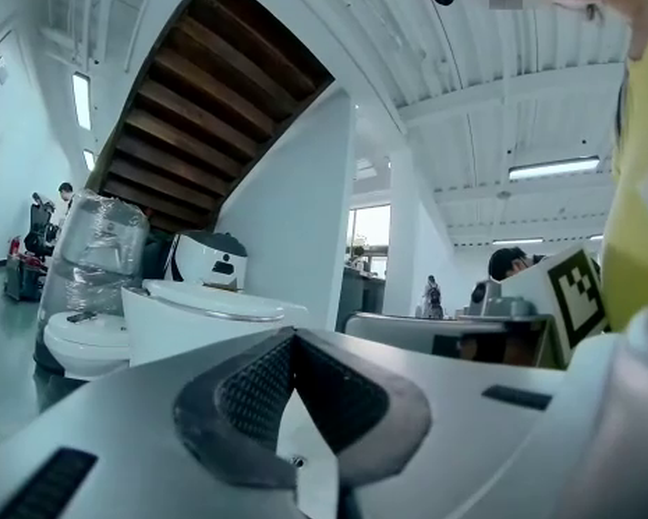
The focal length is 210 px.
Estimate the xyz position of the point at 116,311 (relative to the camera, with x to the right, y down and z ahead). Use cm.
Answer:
(-119.5, 37.1, 90.5)

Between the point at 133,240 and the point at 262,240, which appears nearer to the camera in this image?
the point at 133,240

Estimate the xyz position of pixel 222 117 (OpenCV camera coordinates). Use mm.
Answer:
(-866, -1211, 1422)

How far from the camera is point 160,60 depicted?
31.05 inches

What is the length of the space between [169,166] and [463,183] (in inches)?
150.42

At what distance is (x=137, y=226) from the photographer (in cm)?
101.1

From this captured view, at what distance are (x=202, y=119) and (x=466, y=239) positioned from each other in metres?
4.336

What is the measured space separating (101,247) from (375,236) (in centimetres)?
313.3

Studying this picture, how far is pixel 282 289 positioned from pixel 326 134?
1249 mm

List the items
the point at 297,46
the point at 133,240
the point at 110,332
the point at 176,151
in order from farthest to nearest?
the point at 176,151
the point at 297,46
the point at 133,240
the point at 110,332

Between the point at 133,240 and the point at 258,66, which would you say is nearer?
the point at 133,240

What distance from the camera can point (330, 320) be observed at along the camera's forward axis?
1249 mm

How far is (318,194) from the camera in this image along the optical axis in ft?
4.710

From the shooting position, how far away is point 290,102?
149.2 centimetres

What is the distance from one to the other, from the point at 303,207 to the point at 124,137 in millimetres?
1728

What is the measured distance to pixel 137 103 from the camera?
990mm

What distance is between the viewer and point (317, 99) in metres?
1.583

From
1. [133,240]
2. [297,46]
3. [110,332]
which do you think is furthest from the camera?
[297,46]

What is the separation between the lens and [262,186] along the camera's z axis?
190.1 cm

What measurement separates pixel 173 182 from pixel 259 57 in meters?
1.487

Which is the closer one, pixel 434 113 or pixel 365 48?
pixel 365 48

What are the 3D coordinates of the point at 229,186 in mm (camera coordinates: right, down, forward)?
(-1006, -765, 1998)

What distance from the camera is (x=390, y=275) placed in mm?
1969
